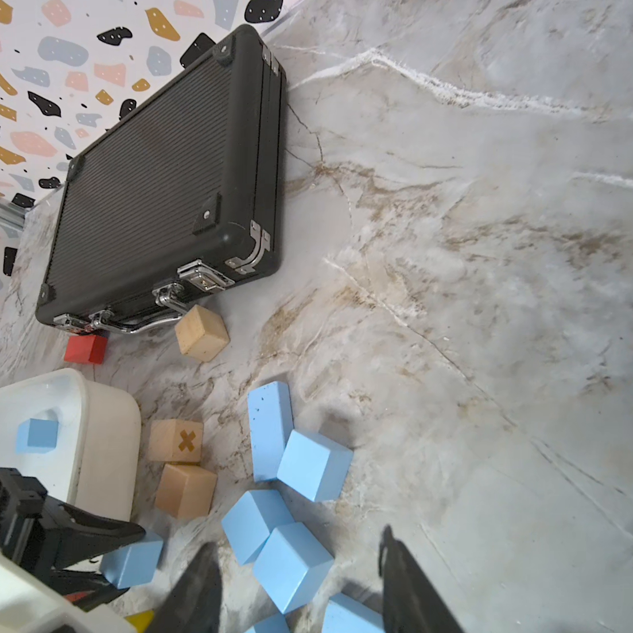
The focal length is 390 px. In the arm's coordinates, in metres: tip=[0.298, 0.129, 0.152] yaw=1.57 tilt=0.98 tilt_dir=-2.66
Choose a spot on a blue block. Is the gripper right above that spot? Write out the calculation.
Blue block: pixel (293, 563)
Spot straight below the gripper: (456, 530)
Offset right in the image ≈ -0.083 m
Offset up in the image ≈ -0.018 m
Image right, in the arm's axes = (cos(yaw), sin(yaw)) = (cos(1.57), sin(1.57)) = (0.001, 1.000)
Image up, in the arm's axes = (-sin(yaw), cos(yaw)) = (-1.000, 0.001)
Move = offset right * image right + offset up * image up = -0.083 * (0.001, 1.000) + (-0.018) * (-1.000, 0.001) = (0.018, -0.083) m
Target = tip + move = (0.298, 0.129) + (0.018, -0.083) = (0.316, 0.046) m
Distance to move = sqrt(0.018^2 + (-0.083)^2) = 0.085 m
Lined up (within 0.02 m)? 0.085 >= 0.02, so no
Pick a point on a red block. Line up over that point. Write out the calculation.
Red block: pixel (86, 348)
Spot straight below the gripper: (456, 530)
Offset right in the image ≈ -0.375 m
Offset up in the image ≈ 0.162 m
Image right, in the arm's axes = (cos(yaw), sin(yaw)) = (cos(1.57), sin(1.57)) = (0.001, 1.000)
Image up, in the arm's axes = (-sin(yaw), cos(yaw)) = (-1.000, 0.001)
Move = offset right * image right + offset up * image up = -0.375 * (0.001, 1.000) + 0.162 * (-1.000, 0.001) = (-0.162, -0.375) m
Target = tip + move = (0.298, 0.129) + (-0.162, -0.375) = (0.136, -0.246) m
Distance to move = sqrt((-0.162)^2 + (-0.375)^2) = 0.408 m
Already lined up (within 0.02 m)? 0.408 >= 0.02, so no
